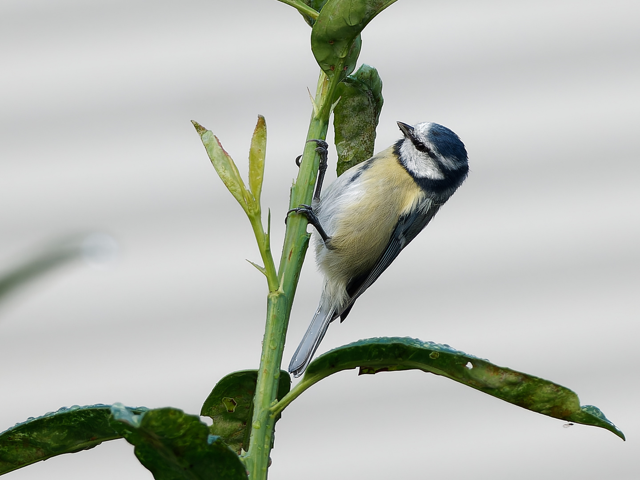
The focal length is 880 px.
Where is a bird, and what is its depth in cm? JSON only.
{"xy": [375, 218], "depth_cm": 33.4}
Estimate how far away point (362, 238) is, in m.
0.332
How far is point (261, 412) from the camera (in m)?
0.198
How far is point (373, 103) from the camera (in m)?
0.247
